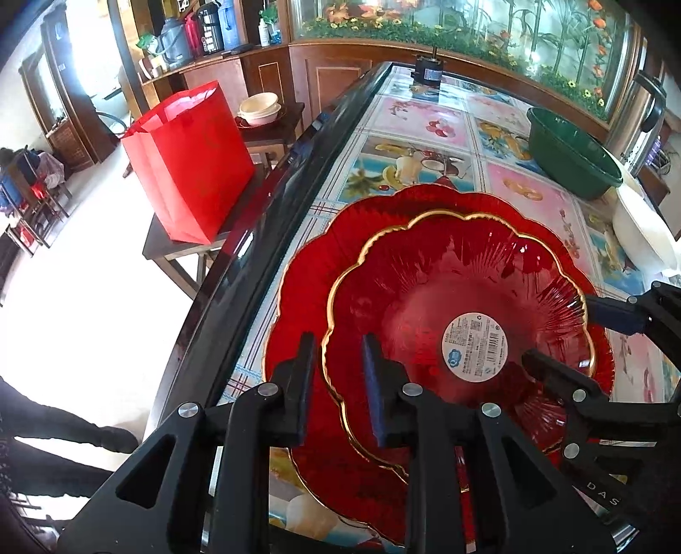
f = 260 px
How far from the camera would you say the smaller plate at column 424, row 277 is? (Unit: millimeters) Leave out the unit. 156
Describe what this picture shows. Black gripper fingers reach over two stacked red dishes with gold scalloped rims on a table, with a red bag, bowls and a planted glass tank around them.
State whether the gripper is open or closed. The gripper is open.
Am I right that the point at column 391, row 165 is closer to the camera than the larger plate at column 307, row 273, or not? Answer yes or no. No.
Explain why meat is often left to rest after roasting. Resting lets the juices settle back through the meat, so less is lost when it is cut.
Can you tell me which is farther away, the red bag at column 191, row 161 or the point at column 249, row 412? red bag at column 191, row 161
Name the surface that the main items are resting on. A table with a colorful patterned cover
